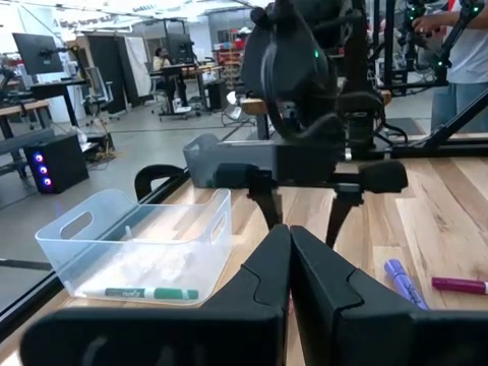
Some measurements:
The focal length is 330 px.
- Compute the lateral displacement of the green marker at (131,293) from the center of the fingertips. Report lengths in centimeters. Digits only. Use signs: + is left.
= +15.6
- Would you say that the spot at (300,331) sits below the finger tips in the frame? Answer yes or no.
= yes
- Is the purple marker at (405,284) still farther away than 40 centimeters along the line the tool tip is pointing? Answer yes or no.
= no
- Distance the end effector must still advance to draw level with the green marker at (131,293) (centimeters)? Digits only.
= 20.1
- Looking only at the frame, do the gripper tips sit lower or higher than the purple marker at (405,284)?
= higher
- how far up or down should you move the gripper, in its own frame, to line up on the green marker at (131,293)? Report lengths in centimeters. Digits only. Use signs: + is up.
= -17.8
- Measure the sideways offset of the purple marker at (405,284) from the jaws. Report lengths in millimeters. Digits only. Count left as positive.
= -132
